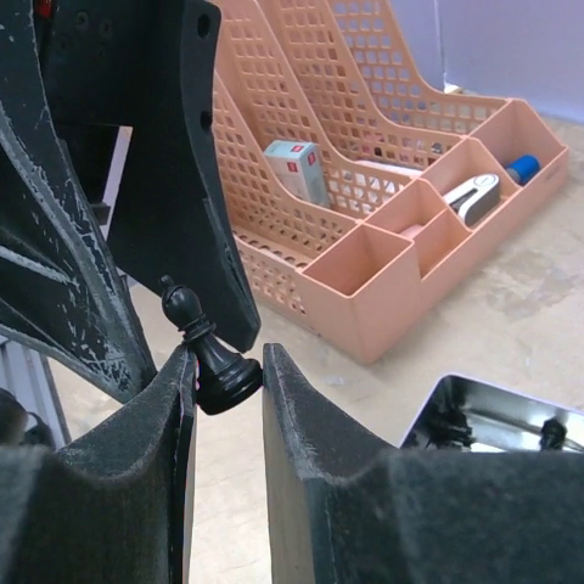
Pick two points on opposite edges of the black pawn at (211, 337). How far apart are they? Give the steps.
Physical size ≈ 3.1 cm
Endpoints: (195, 293), (236, 404)
Size in pixels = sqrt((236 - 195)^2 + (404 - 293)^2) = 118 px
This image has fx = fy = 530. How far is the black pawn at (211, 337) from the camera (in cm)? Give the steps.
Depth = focal length * physical size / size in pixels = 530 * 3.1 / 118 = 13.9 cm
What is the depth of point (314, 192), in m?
0.608
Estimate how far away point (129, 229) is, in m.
0.198
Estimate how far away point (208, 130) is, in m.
0.185
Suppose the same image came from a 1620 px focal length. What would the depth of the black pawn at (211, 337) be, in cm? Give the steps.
Depth = focal length * physical size / size in pixels = 1620 * 3.1 / 118 = 42.6 cm
